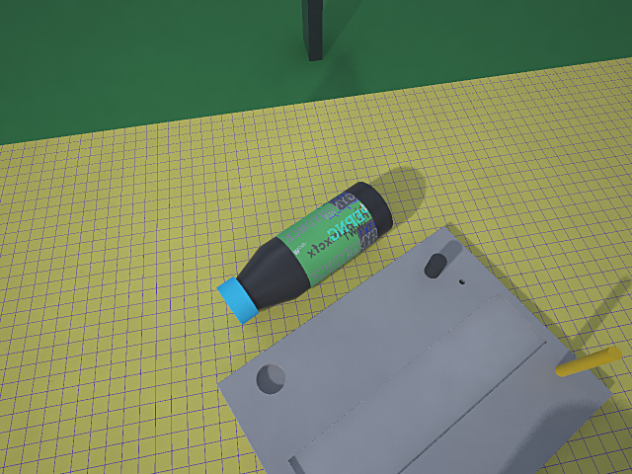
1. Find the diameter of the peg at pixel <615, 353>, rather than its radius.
0.7 centimetres.
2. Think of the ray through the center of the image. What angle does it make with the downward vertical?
29°.
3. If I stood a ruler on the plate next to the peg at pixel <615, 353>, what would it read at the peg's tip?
5.3 centimetres.
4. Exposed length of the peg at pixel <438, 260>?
1.8 centimetres.
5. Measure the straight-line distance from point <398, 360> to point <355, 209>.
10.3 centimetres.
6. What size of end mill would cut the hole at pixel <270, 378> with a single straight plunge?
1.9 centimetres.
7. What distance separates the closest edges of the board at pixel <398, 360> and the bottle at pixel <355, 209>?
1.7 centimetres.
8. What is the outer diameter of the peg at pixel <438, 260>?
1.1 centimetres.
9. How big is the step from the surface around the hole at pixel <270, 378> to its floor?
0.7 centimetres.
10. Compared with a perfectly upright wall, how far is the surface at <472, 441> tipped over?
90°.
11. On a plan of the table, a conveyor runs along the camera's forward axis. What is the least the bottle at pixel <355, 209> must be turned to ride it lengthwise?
53°.
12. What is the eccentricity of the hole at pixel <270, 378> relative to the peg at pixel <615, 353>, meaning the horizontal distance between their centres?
18.5 centimetres.
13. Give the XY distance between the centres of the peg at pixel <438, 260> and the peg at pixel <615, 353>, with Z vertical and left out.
10.0 centimetres.
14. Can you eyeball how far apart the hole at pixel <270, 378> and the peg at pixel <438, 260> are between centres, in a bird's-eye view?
13.5 centimetres.
